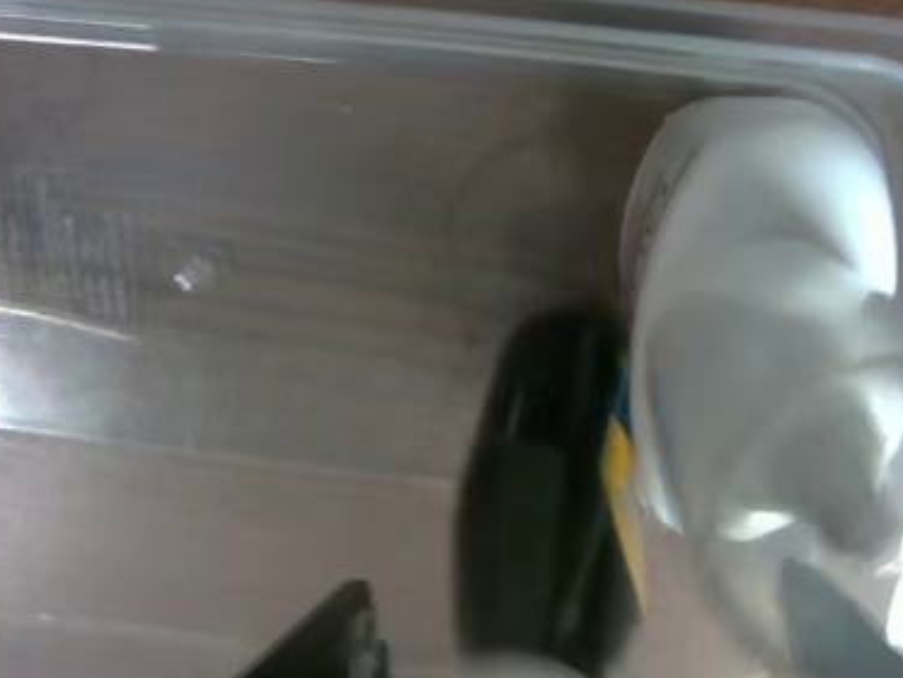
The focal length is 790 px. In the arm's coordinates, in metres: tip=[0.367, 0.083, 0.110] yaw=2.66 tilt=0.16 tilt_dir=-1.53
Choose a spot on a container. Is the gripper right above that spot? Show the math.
Container: pixel (192, 192)
Going straight down, the gripper lands at: (580, 337)
Offset right in the picture ≈ -0.103 m
Offset up in the picture ≈ 0.038 m
Picture right, in the arm's axes = (cos(yaw), sin(yaw)) = (cos(2.66), sin(2.66)) = (-0.886, 0.463)
Picture up, in the arm's axes = (-sin(yaw), cos(yaw)) = (-0.463, -0.886)
Move = offset right × picture right + offset up × picture up = -0.103 × (-0.886, 0.463) + 0.038 × (-0.463, -0.886) = (0.074, -0.081) m
Goal = tip + move = (0.367, 0.083) + (0.074, -0.081) = (0.441, 0.002) m
Length of the move = √(0.074² + (-0.081)²) = 0.110 m
Lined up (within 0.02 m)? 0.110 ≥ 0.02, so no
